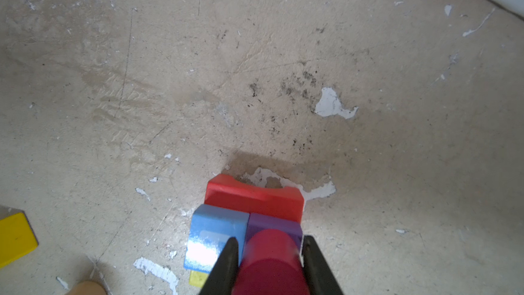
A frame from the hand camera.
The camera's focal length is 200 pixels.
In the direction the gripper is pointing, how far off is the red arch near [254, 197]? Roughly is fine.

The gripper's remaining advance to be level with the red arch near [254, 197] is 0.03 m.

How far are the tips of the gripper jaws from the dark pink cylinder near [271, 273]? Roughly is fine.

The dark pink cylinder near [271, 273] sits 0.02 m from the gripper's fingertips.

